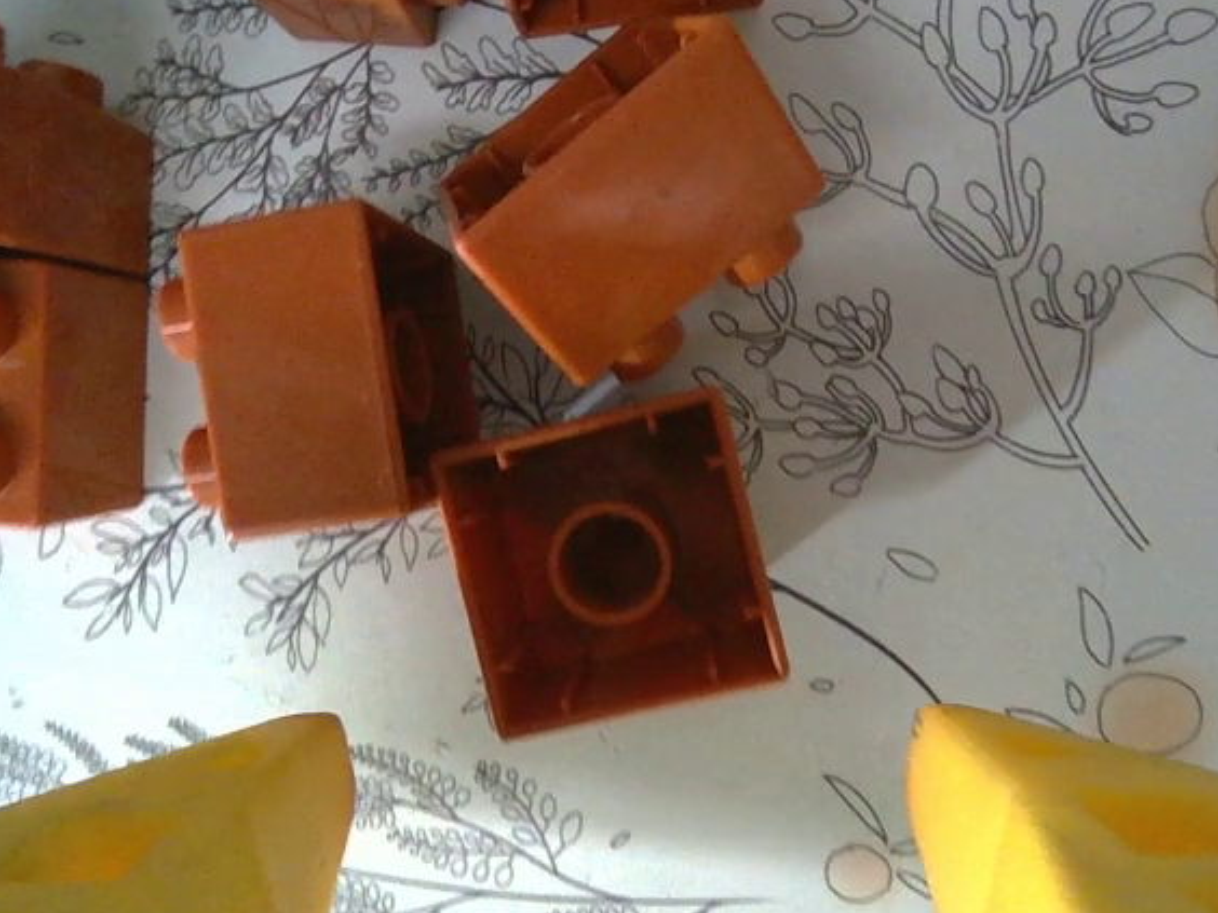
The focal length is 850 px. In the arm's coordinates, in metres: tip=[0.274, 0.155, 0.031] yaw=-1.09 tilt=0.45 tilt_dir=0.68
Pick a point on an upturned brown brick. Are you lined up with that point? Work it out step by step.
Upturned brown brick: at (610, 562)
Going straight down, the gripper lands at: (641, 699)
Offset right in the picture ≈ -0.002 m
Offset up in the picture ≈ 0.020 m
Picture right, in the arm's axes = (cos(yaw), sin(yaw)) = (cos(-1.09), sin(-1.09)) = (0.462, -0.887)
Picture up, in the arm's axes = (-sin(yaw), cos(yaw)) = (0.887, 0.462)
Move = offset right * picture right + offset up * picture up = -0.002 * (0.462, -0.887) + 0.020 * (0.887, 0.462) = (0.017, 0.011) m
Goal = tip + move = (0.274, 0.155) + (0.017, 0.011) = (0.291, 0.166) m
Length of the move = sqrt(0.017^2 + 0.011^2) = 0.02025 m
Lined up (within 0.02 m)? 0.02025 >= 0.02, so no
